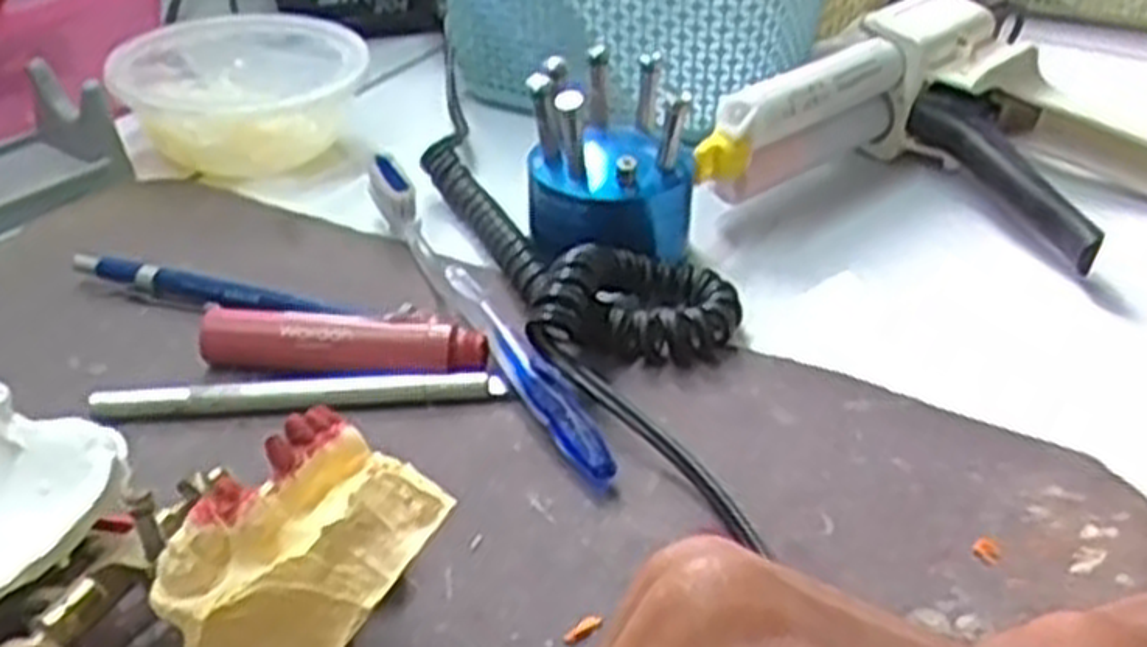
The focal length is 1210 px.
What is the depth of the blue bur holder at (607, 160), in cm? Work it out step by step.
Edges: (604, 46), (605, 245)
True size across the line of sight ≈ 7.0 cm
Size in the image = √((605 − 604)² + (245 − 46)²) = 199 px
Distance = focal length × true size ÷ size in the image = 1210 × 7.0 ÷ 199 = 42.6 cm
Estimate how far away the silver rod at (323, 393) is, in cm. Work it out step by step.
Edges: (87, 407), (503, 383)
True size across the line of sight ≈ 12.3 cm
Size in the image = √((503 − 87)² + (407 − 383)²) = 417 px
Distance = focal length × true size ÷ size in the image = 1210 × 12.3 ÷ 417 = 35.7 cm
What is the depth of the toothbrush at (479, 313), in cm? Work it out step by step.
Edges: (368, 165), (612, 485)
True size across the line of sight ≈ 13.0 cm
Size in the image = √((612 − 368)² + (485 − 165)²) = 402 px
Distance = focal length × true size ÷ size in the image = 1210 × 13.0 ÷ 402 = 39.1 cm
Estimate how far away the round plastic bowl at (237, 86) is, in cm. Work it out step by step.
Edges: (103, 67), (369, 67)
True size across the line of sight ≈ 11.3 cm
Size in the image = 369 − 103 = 266 px
Distance = focal length × true size ÷ size in the image = 1210 × 11.3 ÷ 266 = 51.4 cm
